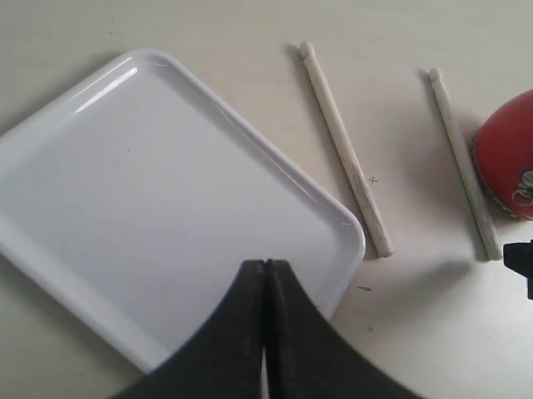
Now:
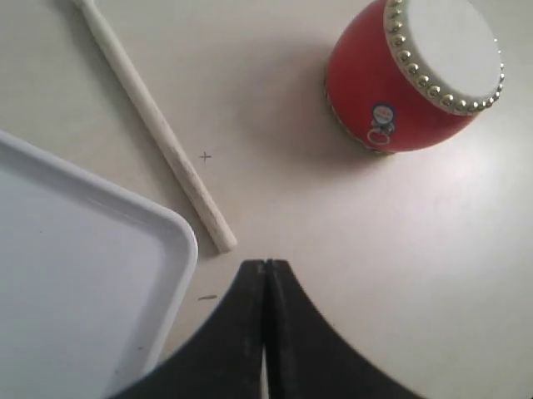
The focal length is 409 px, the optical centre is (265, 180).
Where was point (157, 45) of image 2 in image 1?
[350, 93]
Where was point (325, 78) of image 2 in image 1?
[473, 145]
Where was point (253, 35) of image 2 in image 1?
[418, 100]
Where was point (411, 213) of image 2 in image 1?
out of view
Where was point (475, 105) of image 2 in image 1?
out of view
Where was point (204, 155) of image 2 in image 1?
[372, 179]
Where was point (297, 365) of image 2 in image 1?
on the gripper
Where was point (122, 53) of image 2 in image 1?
[330, 93]
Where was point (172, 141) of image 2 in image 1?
[355, 162]
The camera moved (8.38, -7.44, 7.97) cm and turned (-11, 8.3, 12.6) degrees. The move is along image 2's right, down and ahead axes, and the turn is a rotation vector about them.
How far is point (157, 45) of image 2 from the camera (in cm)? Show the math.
In image 1: (350, 93)
Lens distortion: small
Corrected for the turn = (350, 93) rotated by (11, -8.3, -12.6) degrees = (263, -2)
Parallax in x = 263 - 157 = 106 px
Pixels from centre = 263 - 265 = -2 px
Depth = (focal length * move right - pixels from centre * move ahead) / parallax = (409 * 8.38 - (-2) * 7.97) / 106 = (3427.42 - (-15.94)) / 106 = 3443.36 / 106 = 32.5 cm
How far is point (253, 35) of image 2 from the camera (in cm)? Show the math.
In image 1: (418, 100)
Lens distortion: small
Corrected for the turn = (418, 100) rotated by (11, -8.3, -12.6) degrees = (331, -7)
Parallax in x = 331 - 253 = 78 px
Pixels from centre = 331 - 265 = 66 px
Depth = (focal length * move right - pixels from centre * move ahead) / parallax = (409 * 8.38 - 66 * 7.97) / 78 = (3427.42 - 526.02) / 78 = 2901.4 / 78 = 37.2 cm
